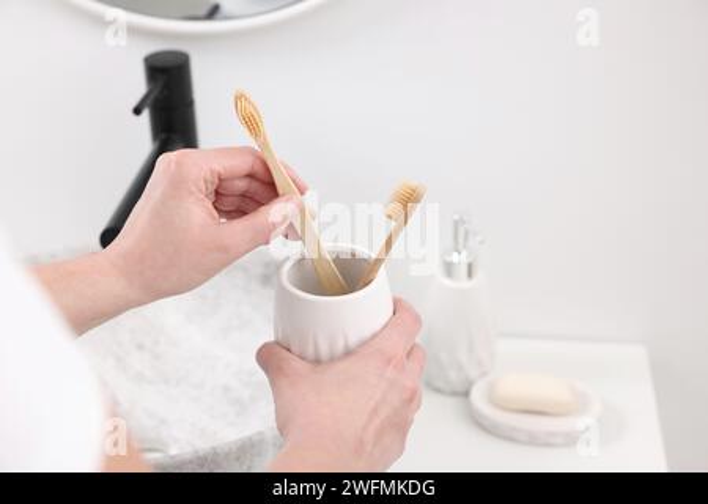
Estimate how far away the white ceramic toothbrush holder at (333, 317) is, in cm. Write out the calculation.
Opposite edges: (274, 309), (393, 309)
Real size across the view ≈ 7.9 cm
Size in the image = 393 − 274 = 119 px
Focal length ≈ 1040 px
Distance from the camera = focal length × real size ÷ size in the image = 1040 × 7.9 ÷ 119 = 69.0 cm
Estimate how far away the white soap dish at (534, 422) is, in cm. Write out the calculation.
Opposite edges: (468, 406), (599, 417)
Real size across the view ≈ 12.2 cm
Size in the image = √((599 − 468)² + (417 − 406)²) = 131 px
Distance from the camera = focal length × real size ÷ size in the image = 1040 × 12.2 ÷ 131 = 96.9 cm
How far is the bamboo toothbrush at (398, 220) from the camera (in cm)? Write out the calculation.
Opposite edges: (419, 184), (357, 288)
Real size across the view ≈ 8.2 cm
Size in the image = √((419 − 357)² + (288 − 184)²) = 121 px
Distance from the camera = focal length × real size ÷ size in the image = 1040 × 8.2 ÷ 121 = 70.5 cm
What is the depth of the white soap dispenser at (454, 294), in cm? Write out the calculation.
Opposite edges: (455, 216), (465, 394)
Real size across the view ≈ 17.6 cm
Size in the image = √((465 − 455)² + (394 − 216)²) = 178 px
Distance from the camera = focal length × real size ÷ size in the image = 1040 × 17.6 ÷ 178 = 102.8 cm
